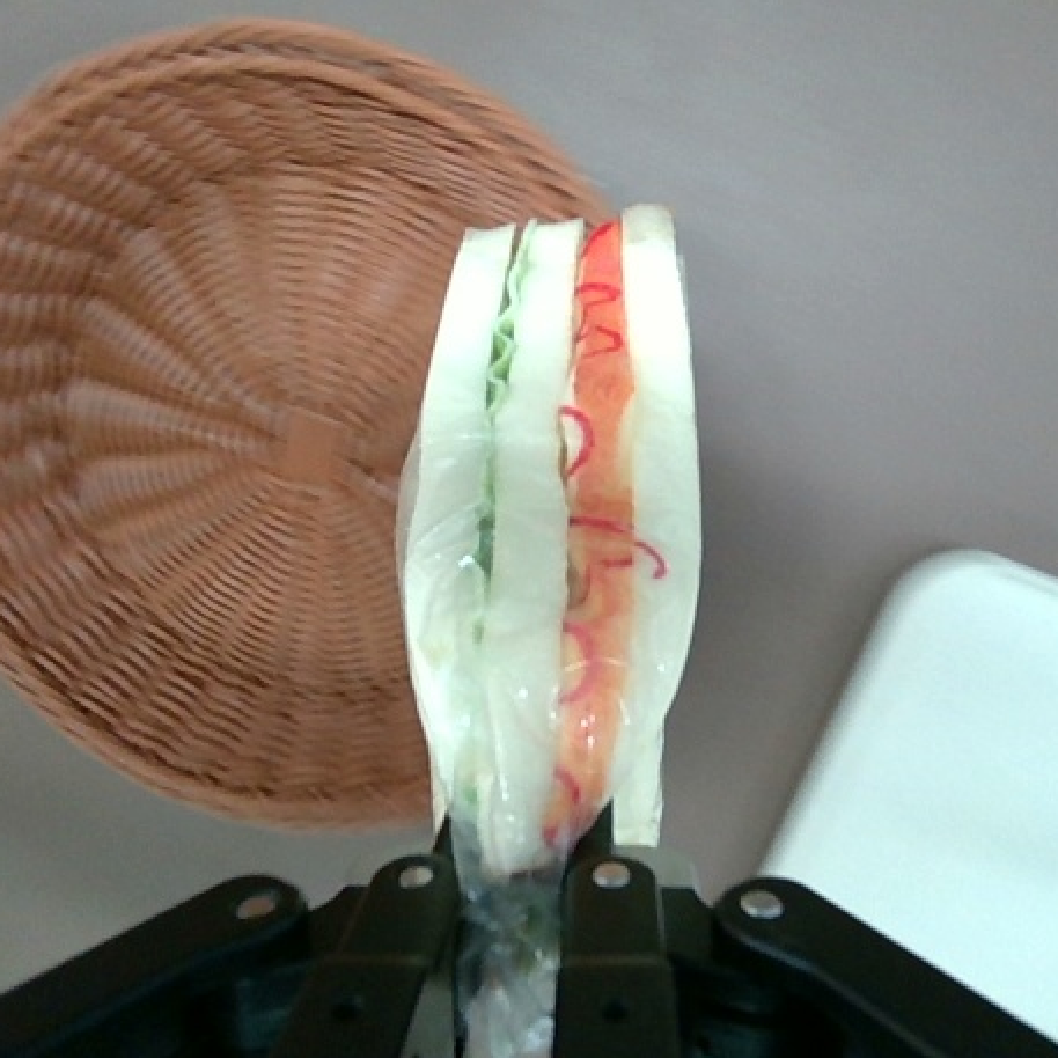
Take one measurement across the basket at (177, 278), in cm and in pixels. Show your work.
Actual size ≈ 28.0 cm
Edges: (101, 757), (321, 27)
Size in the image = √((321 − 101)² + (757 − 27)²) = 762 px
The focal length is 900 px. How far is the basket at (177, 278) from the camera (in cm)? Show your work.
Distance = focal length × actual size ÷ size in the image = 900 × 28.0 ÷ 762 = 33.1 cm
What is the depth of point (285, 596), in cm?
37.4
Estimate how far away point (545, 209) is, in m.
0.297
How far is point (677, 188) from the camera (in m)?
0.342
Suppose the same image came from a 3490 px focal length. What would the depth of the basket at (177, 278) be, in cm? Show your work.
Distance = focal length × actual size ÷ size in the image = 3490 × 28.0 ÷ 762 = 128.2 cm
